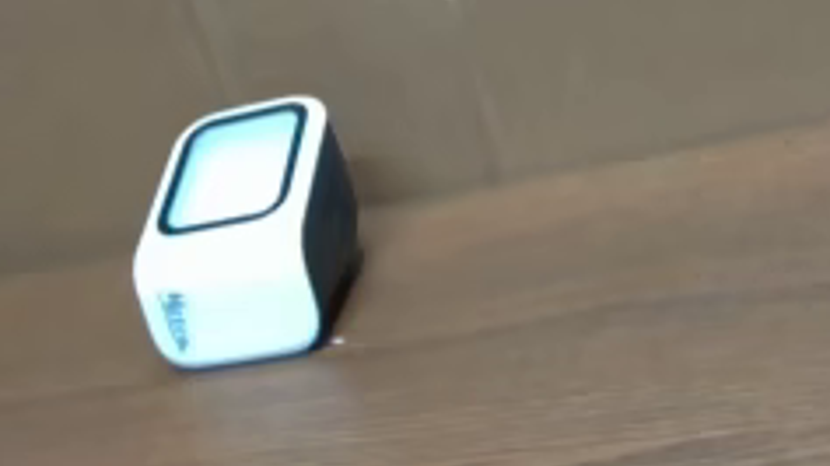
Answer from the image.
- If this photo were mirrored side-to-side, on which side of centre would the scanner be: right or left?
- Right
- If the left and right halves of the photo were swapped, would the scanner end up in the right half?
- Yes
